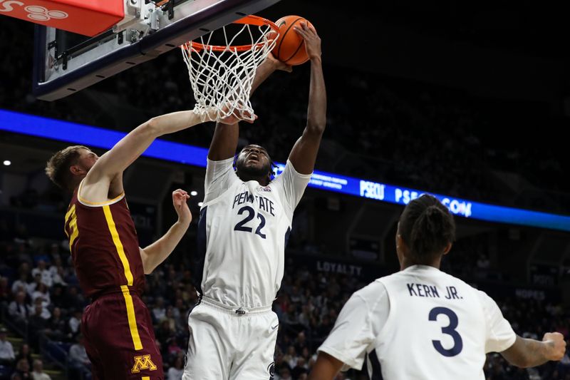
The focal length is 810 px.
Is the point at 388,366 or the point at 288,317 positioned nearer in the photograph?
the point at 388,366

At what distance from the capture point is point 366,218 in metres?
22.9

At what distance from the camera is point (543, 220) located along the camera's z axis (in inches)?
888

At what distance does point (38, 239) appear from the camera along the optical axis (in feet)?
54.7

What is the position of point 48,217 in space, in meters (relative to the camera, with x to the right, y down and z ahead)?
(-4.93, 0.58, 16.86)

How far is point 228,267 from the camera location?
443 centimetres

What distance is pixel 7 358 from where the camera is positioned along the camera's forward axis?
10.7m

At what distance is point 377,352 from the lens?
2.78 m

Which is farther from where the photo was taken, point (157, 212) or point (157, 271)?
point (157, 212)

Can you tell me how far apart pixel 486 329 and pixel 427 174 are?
1975cm

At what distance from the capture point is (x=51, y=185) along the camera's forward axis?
1895cm

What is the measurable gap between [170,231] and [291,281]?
14.0 meters

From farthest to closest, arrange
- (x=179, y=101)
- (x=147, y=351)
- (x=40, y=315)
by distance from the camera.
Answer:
(x=179, y=101) → (x=40, y=315) → (x=147, y=351)

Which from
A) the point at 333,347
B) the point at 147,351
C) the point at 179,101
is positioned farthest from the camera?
the point at 179,101

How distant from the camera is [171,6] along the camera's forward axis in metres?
4.45

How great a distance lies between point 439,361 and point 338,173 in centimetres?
1657

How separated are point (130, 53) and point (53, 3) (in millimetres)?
496

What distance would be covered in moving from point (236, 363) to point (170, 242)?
78cm

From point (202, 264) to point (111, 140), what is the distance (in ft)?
38.7

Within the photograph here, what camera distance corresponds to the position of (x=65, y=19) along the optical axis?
4492mm

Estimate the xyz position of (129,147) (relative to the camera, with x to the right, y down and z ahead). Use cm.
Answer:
(-76, -21, 397)

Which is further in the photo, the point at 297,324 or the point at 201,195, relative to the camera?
the point at 201,195

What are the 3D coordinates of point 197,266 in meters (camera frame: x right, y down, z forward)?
(-0.49, 0.43, 4.56)
